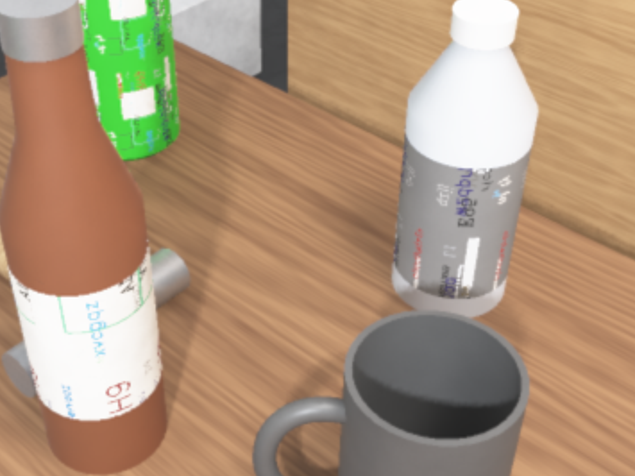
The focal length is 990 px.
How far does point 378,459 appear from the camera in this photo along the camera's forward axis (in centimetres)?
38.1

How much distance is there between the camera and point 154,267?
0.54 meters

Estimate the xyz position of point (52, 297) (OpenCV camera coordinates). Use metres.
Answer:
(-0.107, 0.024, 0.395)

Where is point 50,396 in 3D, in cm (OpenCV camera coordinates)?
(-11.9, 7.1, 43.9)

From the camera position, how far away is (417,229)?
52.9 centimetres

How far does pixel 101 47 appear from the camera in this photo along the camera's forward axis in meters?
0.60

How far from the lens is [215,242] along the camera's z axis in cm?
60.2

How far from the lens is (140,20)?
1.969 ft

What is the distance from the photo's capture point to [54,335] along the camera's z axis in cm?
40.9

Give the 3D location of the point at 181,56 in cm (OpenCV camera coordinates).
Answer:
(-10.7, -14.4, 77.8)

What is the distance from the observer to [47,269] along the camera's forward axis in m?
0.39

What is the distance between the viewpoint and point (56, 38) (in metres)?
0.34
